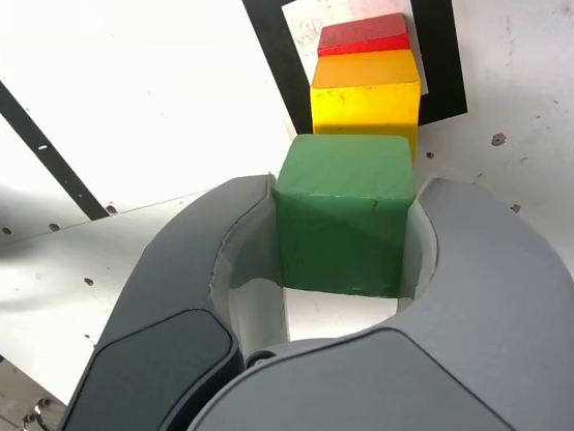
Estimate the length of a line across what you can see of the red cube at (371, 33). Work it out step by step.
Physical span ≈ 4.2 cm
Opposite edges: (319, 38), (408, 30)
Apparent span = √((408 − 319)² + (38 − 30)²) = 89 px
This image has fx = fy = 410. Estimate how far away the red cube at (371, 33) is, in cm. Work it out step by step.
Depth = focal length × physical span / apparent span = 410 × 4.2 / 89 = 19.3 cm
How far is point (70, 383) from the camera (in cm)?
53.2
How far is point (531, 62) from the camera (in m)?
0.207
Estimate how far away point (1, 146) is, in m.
0.295
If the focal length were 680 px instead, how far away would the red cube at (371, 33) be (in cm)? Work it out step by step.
Depth = focal length × physical span / apparent span = 680 × 4.2 / 89 = 32.1 cm
